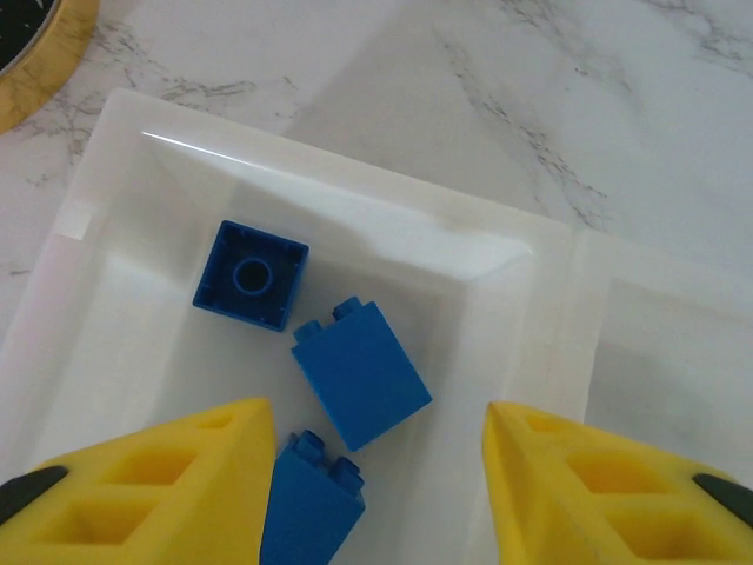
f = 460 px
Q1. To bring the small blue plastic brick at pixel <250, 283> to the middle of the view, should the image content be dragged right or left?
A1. Right

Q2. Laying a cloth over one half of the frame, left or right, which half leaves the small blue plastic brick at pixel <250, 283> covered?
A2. Left

